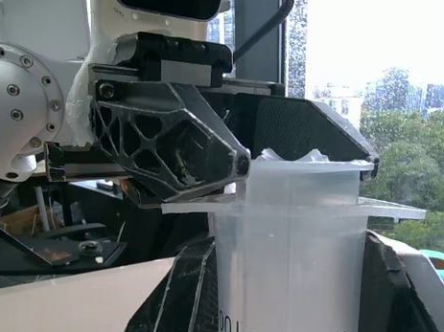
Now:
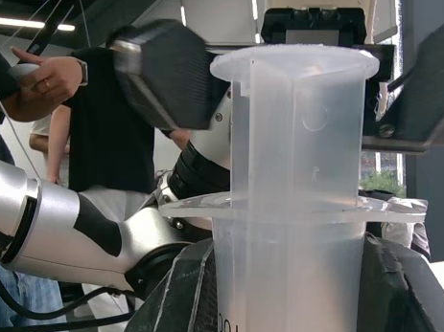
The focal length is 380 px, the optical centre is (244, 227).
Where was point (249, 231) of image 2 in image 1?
moved
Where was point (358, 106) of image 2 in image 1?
moved
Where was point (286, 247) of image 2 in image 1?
moved
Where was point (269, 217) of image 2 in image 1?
moved
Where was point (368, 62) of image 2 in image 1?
moved
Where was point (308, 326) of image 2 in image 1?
moved
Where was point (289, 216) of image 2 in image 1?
moved
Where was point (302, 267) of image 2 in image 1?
moved
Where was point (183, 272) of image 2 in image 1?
on the gripper
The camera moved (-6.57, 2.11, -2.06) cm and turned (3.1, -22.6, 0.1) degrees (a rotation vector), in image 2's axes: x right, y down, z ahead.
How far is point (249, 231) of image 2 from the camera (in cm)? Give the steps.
Match in image 1: it moved, so can't triangulate
Depth by eye ≈ 8.0 cm
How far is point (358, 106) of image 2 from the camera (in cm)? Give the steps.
Match in image 1: it moved, so can't triangulate
Depth by eye ≈ 8.1 cm
